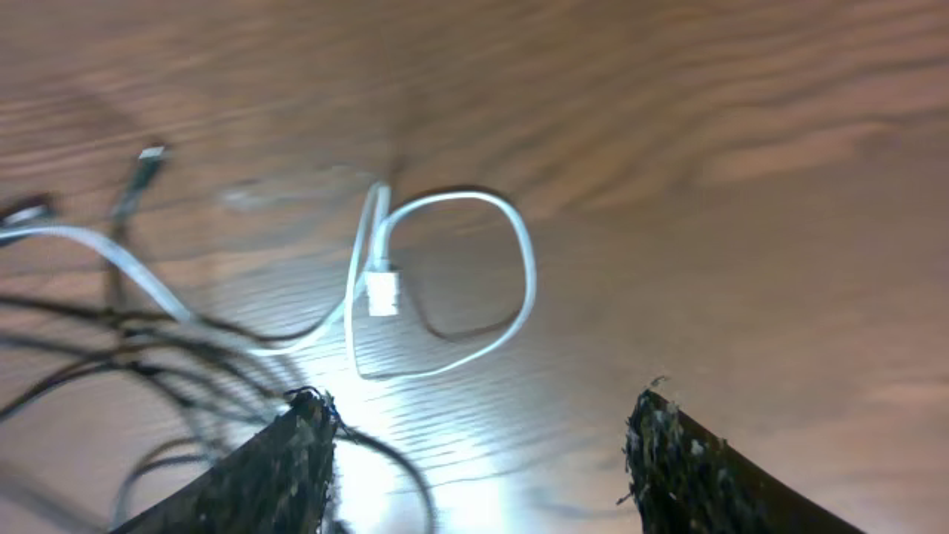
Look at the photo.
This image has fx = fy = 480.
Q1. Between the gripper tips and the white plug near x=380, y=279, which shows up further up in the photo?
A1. The white plug near x=380, y=279 is further up in the photo.

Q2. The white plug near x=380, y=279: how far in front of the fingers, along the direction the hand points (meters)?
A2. Around 0.180 m forward.

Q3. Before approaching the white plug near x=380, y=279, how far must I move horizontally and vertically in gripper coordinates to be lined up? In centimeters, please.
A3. Go 5.4 cm to the left and 5.3 cm down.

